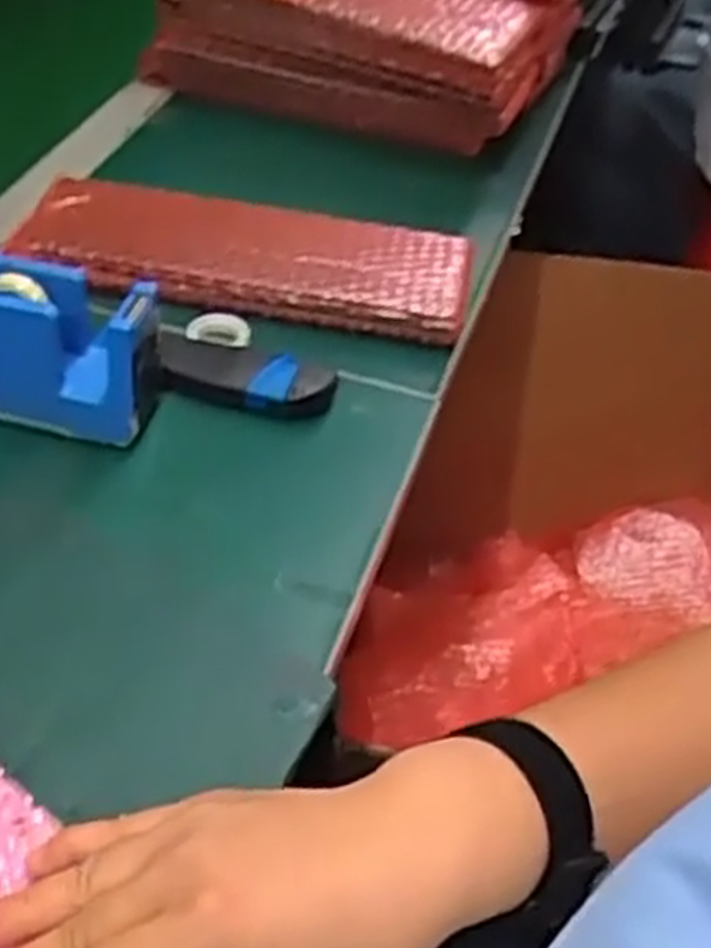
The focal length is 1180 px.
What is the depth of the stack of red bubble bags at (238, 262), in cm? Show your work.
Edge pixels: (25, 221), (469, 292)
True size ≈ 28.7 cm
Size in pixels = sqrt((469 - 25)^2 + (292 - 221)^2) = 450 px
Depth = focal length * true size / size in pixels = 1180 * 28.7 / 450 = 75.3 cm
